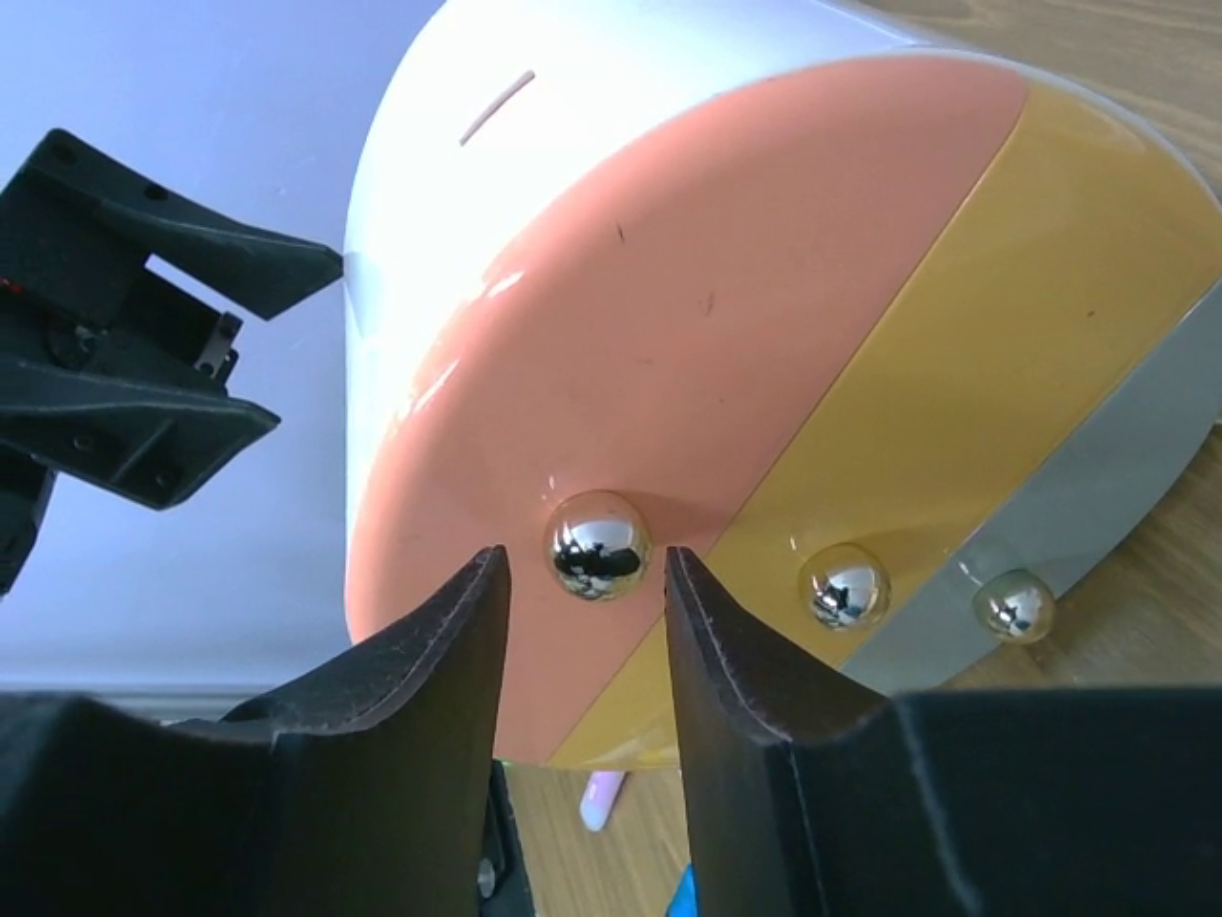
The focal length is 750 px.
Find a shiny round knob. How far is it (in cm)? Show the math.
Location: (596, 543)
Edge pixels: (573, 497), (622, 595)
Apparent size = √((622 − 573)² + (595 − 497)²) = 110 px
Real size ≈ 2.5 cm
Depth = focal length × real size ÷ apparent size = 750 × 2.5 ÷ 110 = 17.0 cm
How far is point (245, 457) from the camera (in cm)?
73.8
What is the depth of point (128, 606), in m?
0.804
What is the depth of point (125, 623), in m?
0.817
